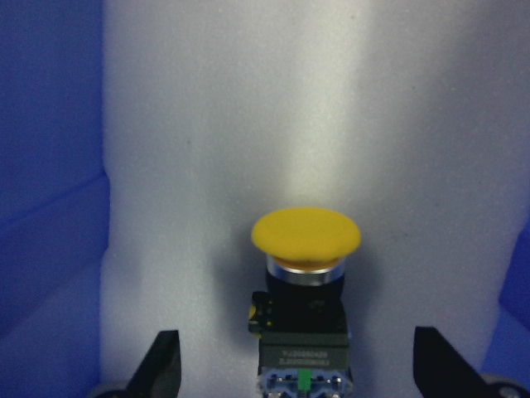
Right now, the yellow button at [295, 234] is 4.9 cm from the gripper tips.
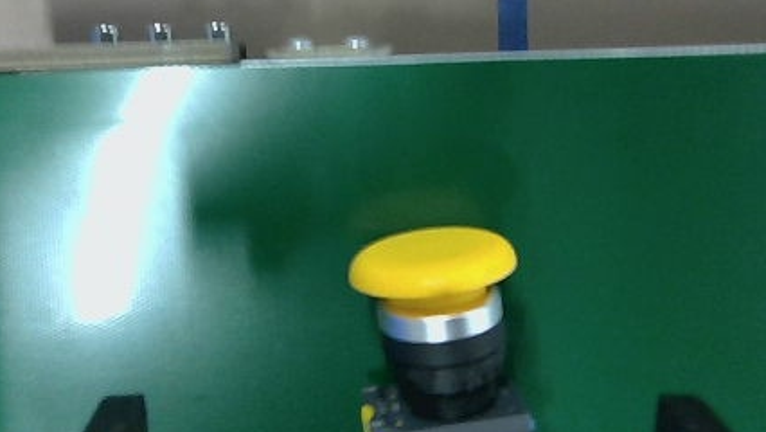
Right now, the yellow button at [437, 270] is 5.2 cm from the gripper tips.
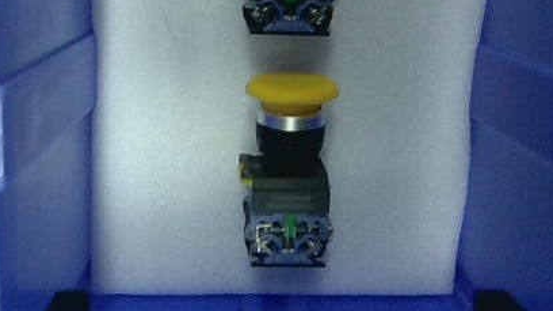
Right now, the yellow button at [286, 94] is 10.5 cm from the gripper tips.
